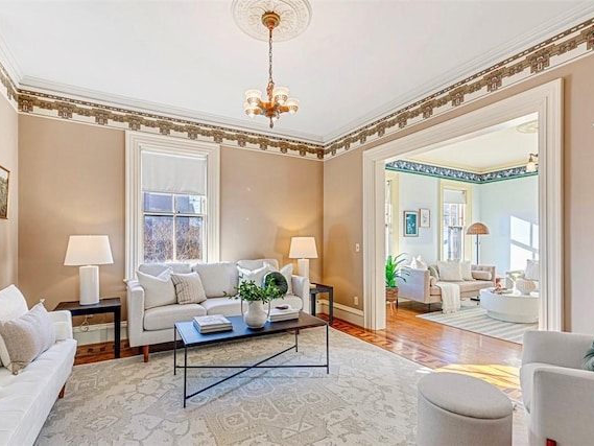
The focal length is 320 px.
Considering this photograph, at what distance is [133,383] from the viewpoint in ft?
8.94

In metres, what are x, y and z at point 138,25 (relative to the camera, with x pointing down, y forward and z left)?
(-1.61, 2.56, 1.29)

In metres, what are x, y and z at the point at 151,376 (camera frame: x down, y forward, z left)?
(1.40, 2.87, 1.33)

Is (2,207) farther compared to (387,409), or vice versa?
(2,207)

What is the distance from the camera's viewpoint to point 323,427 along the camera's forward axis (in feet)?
7.04

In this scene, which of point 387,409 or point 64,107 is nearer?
point 387,409

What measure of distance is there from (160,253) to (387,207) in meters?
4.48

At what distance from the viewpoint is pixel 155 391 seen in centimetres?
260

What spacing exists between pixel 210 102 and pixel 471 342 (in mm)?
4501

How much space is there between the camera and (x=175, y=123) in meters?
4.40

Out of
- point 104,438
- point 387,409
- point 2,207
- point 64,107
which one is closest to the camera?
point 104,438

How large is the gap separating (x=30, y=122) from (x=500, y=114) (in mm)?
4955

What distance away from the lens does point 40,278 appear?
355cm

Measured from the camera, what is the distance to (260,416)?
227 cm

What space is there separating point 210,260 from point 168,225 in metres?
0.77

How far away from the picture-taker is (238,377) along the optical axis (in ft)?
9.48

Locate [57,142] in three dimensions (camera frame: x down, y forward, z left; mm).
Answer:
(-945, 3671, 2815)

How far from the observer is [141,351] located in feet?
11.5

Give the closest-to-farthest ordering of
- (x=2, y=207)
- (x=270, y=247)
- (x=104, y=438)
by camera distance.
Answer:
1. (x=104, y=438)
2. (x=2, y=207)
3. (x=270, y=247)

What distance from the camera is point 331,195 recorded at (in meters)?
5.45

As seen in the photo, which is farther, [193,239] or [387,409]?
[193,239]

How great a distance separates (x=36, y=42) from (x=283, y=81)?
2.30m

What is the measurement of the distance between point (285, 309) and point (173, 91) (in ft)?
9.35
